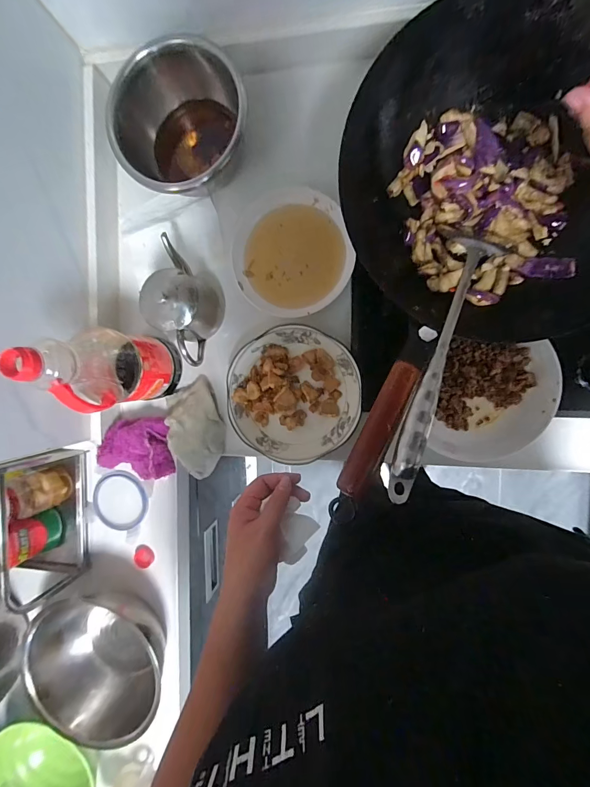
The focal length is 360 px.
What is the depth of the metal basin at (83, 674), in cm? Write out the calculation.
Edge pixels: (90, 600), (90, 749)
Real size ≈ 24.5 cm
Size in the image = 749 - 600 = 149 px
Depth = focal length * real size / size in the image = 360 * 24.5 / 149 = 59.2 cm
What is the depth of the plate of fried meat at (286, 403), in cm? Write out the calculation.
Edge pixels: (294, 323), (294, 465)
Real size ≈ 21.4 cm
Size in the image = 465 - 323 = 142 px
Depth = focal length * real size / size in the image = 360 * 21.4 / 142 = 54.3 cm
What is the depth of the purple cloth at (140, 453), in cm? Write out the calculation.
Edge pixels: (96, 457), (173, 457)
Real size ≈ 12.4 cm
Size in the image = 173 - 96 = 77 px
Depth = focal length * real size / size in the image = 360 * 12.4 / 77 = 58.0 cm
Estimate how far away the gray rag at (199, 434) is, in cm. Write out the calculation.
Edge pixels: (180, 390), (210, 474)
Real size ≈ 14.1 cm
Size in the image = sqrt((210 - 180)^2 + (474 - 390)^2) = 89 px
Depth = focal length * real size / size in the image = 360 * 14.1 / 89 = 57.0 cm
